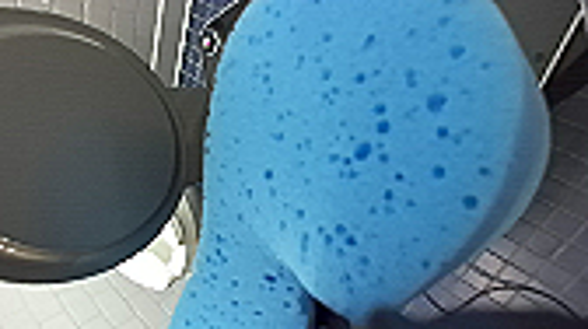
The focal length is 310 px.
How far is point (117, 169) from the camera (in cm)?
15.4
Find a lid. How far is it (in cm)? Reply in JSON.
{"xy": [92, 152], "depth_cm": 14.7}
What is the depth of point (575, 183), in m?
0.543
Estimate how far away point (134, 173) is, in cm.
16.0
